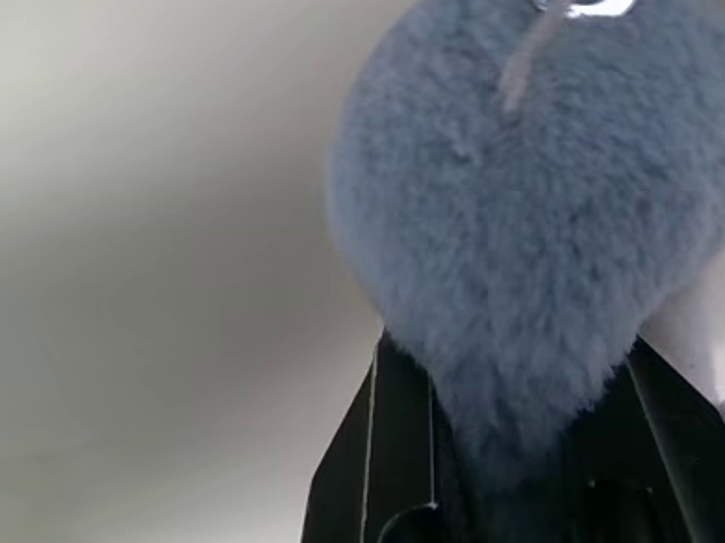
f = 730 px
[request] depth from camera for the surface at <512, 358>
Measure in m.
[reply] 0.067 meters
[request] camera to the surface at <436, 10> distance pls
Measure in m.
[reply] 0.073 meters
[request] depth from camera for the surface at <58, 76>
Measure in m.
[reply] 0.116 meters
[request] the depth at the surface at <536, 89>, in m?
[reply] 0.068 meters
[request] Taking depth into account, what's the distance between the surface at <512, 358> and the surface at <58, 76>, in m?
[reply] 0.087 meters
